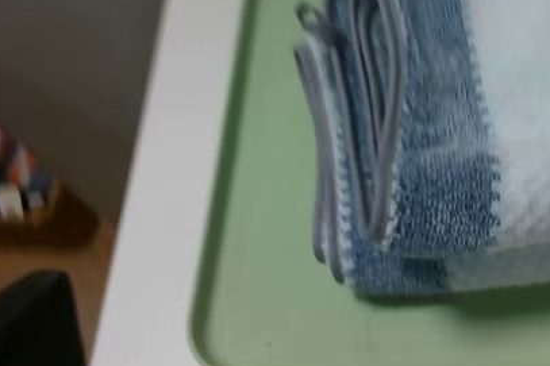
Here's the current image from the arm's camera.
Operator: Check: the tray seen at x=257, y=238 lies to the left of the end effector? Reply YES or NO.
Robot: YES
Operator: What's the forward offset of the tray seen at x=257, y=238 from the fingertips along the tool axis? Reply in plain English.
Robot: 10.4 inches.
